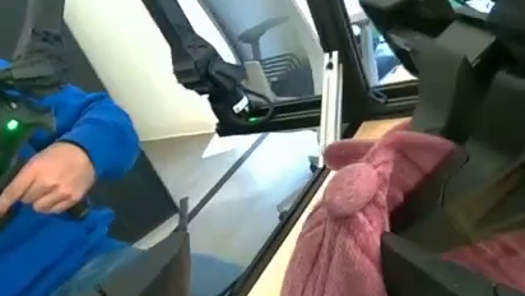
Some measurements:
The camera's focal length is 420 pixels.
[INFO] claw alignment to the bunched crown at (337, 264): 0.012 metres right, then 0.001 metres down
